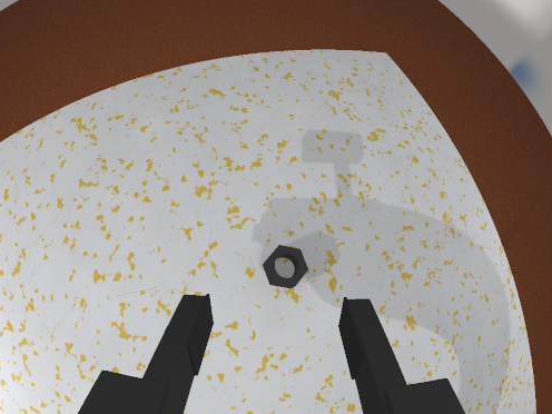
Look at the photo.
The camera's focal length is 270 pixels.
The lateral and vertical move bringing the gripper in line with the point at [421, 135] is 7.9 inches right and 3.0 inches up.
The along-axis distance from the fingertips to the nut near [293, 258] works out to 4.9 inches.
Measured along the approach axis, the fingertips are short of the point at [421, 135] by 10.9 inches.
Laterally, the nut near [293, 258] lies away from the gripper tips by 0.5 inches right.
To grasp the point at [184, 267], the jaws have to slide left.
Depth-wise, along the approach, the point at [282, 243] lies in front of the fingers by 5.5 inches.
